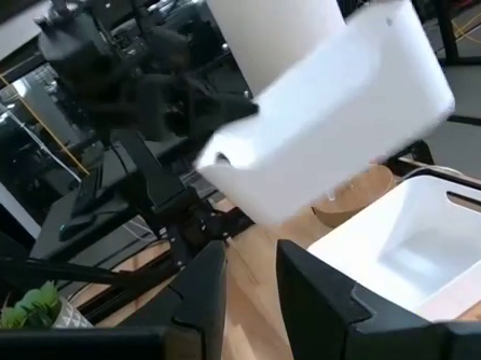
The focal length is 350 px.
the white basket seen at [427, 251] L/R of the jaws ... right
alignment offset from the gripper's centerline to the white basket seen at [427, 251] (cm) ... right 25, then down 17
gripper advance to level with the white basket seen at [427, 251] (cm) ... 30
